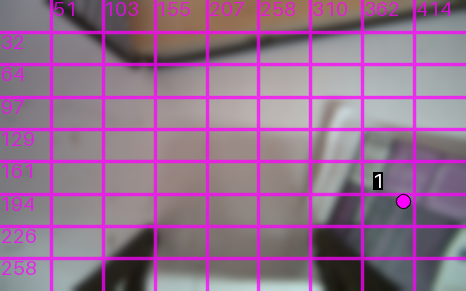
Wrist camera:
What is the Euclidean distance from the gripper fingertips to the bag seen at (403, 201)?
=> 9.5 cm
